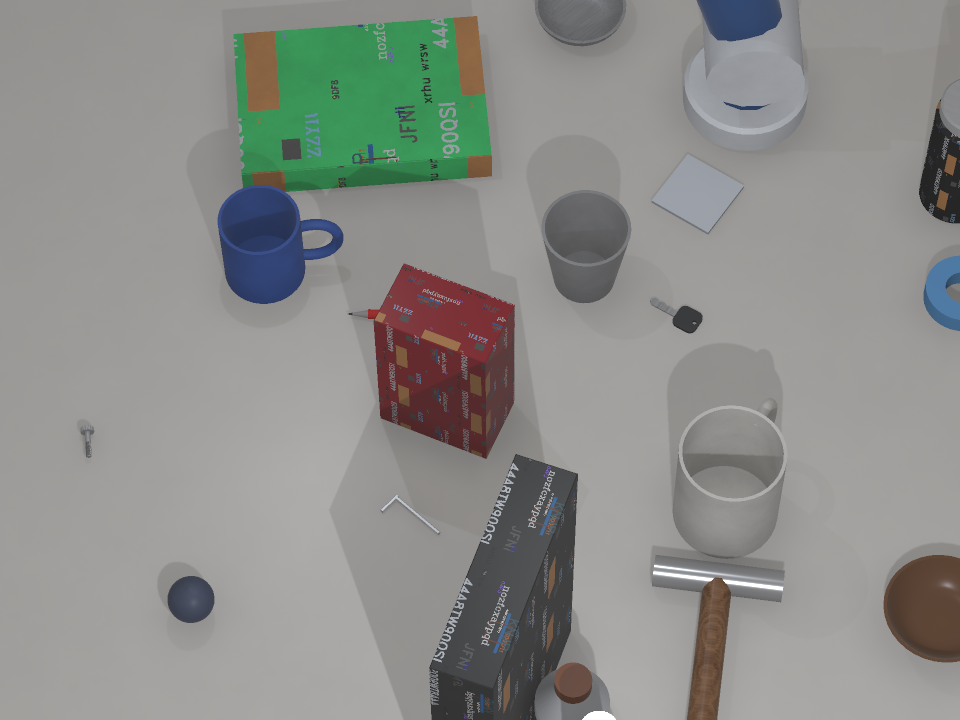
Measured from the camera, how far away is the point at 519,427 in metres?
2.743

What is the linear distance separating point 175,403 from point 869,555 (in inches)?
24.41

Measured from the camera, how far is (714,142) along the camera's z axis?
2.882 metres

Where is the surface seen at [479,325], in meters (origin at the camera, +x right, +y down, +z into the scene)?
(0.000, -0.029, 2.596)

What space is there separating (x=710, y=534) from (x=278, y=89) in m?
0.596

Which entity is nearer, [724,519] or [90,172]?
[724,519]

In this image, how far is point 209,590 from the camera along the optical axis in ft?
8.641

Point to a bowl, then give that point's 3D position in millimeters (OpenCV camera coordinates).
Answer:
[580,19], at (95, -321, 2953)

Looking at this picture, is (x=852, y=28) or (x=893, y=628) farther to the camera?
(x=852, y=28)

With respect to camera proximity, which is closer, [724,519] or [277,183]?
[724,519]

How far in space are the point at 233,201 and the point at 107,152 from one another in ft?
0.590

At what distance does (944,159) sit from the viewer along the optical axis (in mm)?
2761

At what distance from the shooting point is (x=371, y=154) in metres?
2.843

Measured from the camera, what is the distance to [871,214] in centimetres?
284.9

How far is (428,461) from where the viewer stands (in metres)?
2.727

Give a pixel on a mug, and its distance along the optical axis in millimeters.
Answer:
(267, 243), 2833 millimeters

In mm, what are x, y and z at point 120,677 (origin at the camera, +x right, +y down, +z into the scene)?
(-302, 266, 2629)

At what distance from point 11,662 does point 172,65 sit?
618mm

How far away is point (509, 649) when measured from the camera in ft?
7.626
